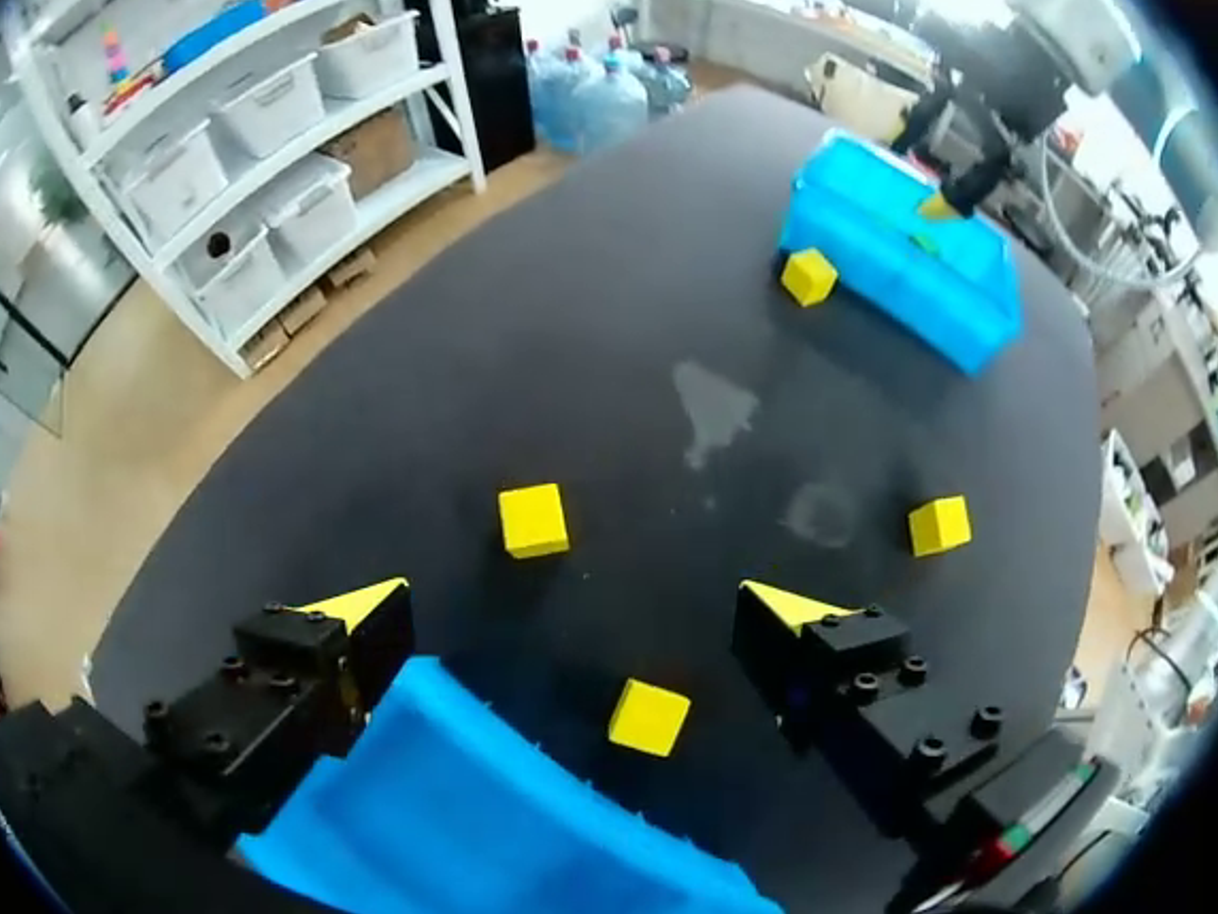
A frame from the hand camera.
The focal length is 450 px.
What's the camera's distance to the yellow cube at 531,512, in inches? About 8.7 in
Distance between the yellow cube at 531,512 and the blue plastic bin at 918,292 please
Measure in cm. About 33.3 cm
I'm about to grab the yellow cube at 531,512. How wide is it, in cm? About 3.0 cm
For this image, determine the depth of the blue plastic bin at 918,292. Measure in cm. About 26.5 cm
